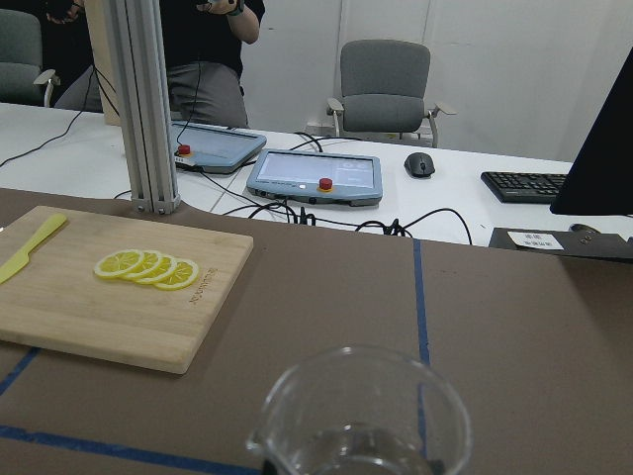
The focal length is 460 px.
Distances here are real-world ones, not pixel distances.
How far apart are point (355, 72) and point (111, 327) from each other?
1.978 m

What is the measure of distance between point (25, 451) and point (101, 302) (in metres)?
0.168

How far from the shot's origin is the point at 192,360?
0.461 meters

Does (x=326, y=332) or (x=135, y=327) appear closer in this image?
(x=135, y=327)

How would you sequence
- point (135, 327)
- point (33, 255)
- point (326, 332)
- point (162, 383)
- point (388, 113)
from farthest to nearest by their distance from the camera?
point (388, 113)
point (33, 255)
point (326, 332)
point (135, 327)
point (162, 383)

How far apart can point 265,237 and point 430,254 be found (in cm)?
24.0

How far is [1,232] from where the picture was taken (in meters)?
0.607

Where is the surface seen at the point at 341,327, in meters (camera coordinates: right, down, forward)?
(0.027, 0.103, 0.519)

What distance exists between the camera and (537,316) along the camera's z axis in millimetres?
558

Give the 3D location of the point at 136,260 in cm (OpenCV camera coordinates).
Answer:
(-21.9, 3.0, 55.4)

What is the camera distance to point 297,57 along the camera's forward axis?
2413 mm

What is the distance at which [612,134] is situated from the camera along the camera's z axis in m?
0.633

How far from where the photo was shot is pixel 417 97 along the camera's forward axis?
2276 mm

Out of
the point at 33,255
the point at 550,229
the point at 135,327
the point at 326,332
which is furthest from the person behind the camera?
the point at 550,229

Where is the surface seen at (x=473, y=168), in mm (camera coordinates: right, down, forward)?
(412, -178, 1212)

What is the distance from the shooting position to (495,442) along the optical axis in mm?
406

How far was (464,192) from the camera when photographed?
42.66 inches

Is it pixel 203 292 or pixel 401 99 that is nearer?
pixel 203 292

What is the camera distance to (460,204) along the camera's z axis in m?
1.027

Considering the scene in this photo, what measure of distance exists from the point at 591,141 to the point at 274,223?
47.0 centimetres

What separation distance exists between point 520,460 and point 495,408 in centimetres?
5.4

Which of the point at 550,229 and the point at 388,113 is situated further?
the point at 388,113

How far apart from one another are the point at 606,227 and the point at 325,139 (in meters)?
0.728
